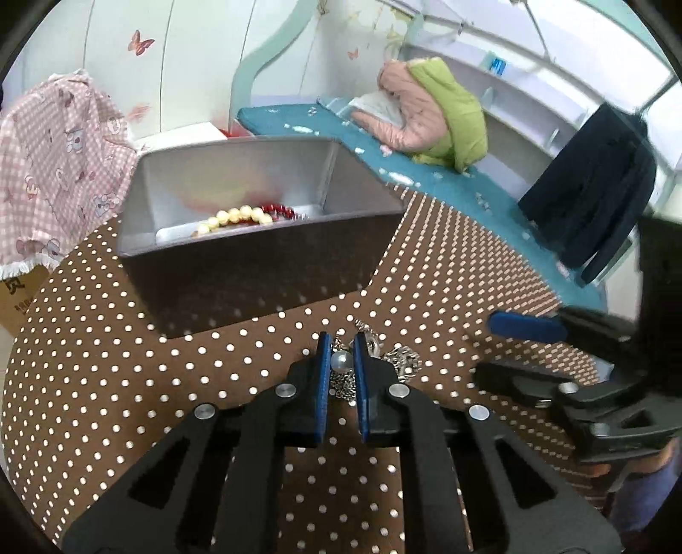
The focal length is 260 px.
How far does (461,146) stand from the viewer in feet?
3.504

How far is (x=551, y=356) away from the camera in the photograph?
0.605 feet

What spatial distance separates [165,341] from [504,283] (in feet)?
0.962

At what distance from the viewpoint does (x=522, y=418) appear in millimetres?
137

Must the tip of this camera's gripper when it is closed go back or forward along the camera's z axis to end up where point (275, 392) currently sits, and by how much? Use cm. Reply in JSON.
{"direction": "back", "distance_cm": 5.3}

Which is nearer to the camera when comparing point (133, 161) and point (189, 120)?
point (133, 161)

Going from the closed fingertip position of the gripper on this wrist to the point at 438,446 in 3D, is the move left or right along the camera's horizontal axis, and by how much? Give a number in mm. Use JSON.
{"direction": "right", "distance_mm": 25}

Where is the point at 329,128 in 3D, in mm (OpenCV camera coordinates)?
(-58, -723, 1153)

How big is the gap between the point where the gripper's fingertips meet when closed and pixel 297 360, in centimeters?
2.8

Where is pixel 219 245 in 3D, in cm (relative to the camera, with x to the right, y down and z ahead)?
(-4.7, -1.1, 9.3)

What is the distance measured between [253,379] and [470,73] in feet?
5.971

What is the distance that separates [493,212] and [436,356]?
3.744 feet

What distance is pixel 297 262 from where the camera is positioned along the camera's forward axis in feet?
0.410

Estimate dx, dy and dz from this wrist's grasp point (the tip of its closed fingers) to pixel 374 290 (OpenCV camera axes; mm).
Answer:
(24, -23, 54)

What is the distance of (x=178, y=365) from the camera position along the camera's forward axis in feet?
0.377

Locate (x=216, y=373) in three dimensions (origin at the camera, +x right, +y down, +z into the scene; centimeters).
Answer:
(-6.5, 5.2, 11.9)

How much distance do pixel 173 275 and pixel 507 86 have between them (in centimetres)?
174.8

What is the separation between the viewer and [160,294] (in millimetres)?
95

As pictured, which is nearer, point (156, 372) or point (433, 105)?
point (156, 372)

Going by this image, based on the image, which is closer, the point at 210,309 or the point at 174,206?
the point at 210,309

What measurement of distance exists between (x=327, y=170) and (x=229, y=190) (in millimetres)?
78

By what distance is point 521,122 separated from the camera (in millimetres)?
1037

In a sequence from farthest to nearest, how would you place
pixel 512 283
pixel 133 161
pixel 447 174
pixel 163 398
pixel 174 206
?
pixel 447 174 → pixel 133 161 → pixel 512 283 → pixel 174 206 → pixel 163 398

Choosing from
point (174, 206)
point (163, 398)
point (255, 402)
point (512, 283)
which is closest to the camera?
point (255, 402)

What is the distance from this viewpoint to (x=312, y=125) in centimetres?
112.7

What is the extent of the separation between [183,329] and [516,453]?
15.4 centimetres

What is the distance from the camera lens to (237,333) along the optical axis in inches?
5.43
